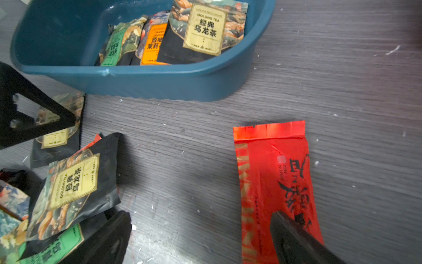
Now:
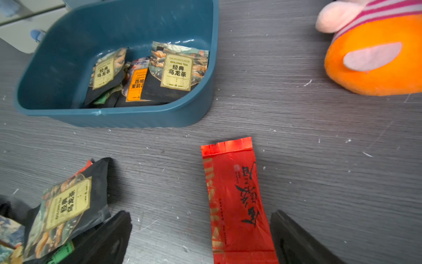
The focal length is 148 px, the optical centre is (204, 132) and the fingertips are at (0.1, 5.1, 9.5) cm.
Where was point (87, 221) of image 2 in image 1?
[94, 205]
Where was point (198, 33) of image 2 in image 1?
out of view
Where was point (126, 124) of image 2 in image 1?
[140, 92]
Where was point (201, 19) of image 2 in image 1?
out of view
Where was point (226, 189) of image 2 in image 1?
[265, 185]
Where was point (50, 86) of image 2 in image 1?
[53, 42]
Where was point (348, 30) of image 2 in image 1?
out of view
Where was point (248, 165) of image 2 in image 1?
[299, 158]
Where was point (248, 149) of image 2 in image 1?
[299, 136]
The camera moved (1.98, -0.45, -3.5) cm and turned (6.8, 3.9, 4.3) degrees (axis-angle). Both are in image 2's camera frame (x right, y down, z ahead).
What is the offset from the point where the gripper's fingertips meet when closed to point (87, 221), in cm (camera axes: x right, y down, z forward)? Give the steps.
Match in image 1: (94, 205)
Lens distortion: small
Corrected for the turn = (94, 205) rotated by (-6.8, -3.9, -4.3) degrees = (76, 243)
Disparity in y = 243 - 221 = 22 px
Pixels from centre = 243 - 132 = 111 px
Depth = (focal length · move down - pixels from centre · move ahead) / disparity = (148 · (-0.45) - 111 · (-3.5)) / 22 = (-66.6 - (-388.5)) / 22 = 321.9 / 22 = 14.6 cm
Right of the camera ≈ -11.5 cm
Down from the camera ≈ 8.2 cm
Offset = (right, down, depth) - fingertips = (-11.5, 8.2, 14.6) - (0.1, 5.1, 9.5) = (-11.6, 3.1, 5.1) cm
Between the fingers? no
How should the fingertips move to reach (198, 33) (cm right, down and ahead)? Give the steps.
Match in image 1: out of view, so can't triangulate
Estimated depth ≈ 21.7 cm
Right of the camera ≈ -0.9 cm
Down from the camera ≈ -13.6 cm
Offset = (right, down, depth) - fingertips = (-0.9, -13.6, 21.7) - (0.1, 5.1, 9.5) = (-1.0, -18.7, 12.2) cm
Between the fingers? no
